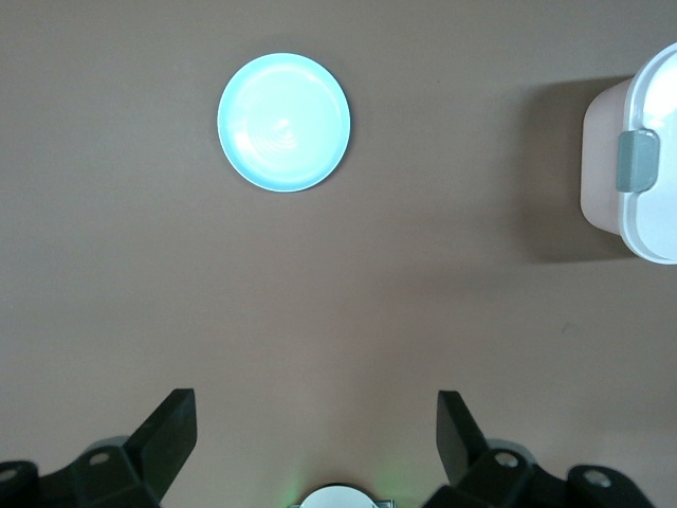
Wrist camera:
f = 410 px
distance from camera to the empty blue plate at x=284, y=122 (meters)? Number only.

0.577

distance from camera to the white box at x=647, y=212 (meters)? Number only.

0.448

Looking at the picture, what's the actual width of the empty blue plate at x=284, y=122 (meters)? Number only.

0.186

